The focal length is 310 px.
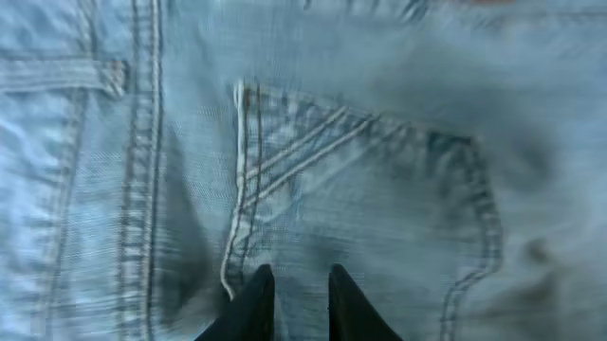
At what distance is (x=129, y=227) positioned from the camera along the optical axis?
0.142 meters

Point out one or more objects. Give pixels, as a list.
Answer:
- stitched back pocket [379, 200]

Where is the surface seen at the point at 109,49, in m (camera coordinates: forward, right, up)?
(0.148, -0.094, 0.059)

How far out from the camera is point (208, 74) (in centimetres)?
15.6

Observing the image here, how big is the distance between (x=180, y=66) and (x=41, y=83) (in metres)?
0.064

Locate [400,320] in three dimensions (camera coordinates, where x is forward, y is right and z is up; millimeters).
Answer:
(153, 48, -75)

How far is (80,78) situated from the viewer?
146 mm

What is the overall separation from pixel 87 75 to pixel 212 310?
128 mm

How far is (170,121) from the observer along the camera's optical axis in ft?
0.494

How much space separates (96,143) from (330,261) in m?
0.127

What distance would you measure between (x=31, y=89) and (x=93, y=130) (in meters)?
0.033

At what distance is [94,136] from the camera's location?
14.5cm

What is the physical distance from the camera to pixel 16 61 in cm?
14.2

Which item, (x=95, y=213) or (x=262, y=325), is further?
(x=95, y=213)

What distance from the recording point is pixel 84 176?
0.143 m

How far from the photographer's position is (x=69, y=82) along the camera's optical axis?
0.145 meters
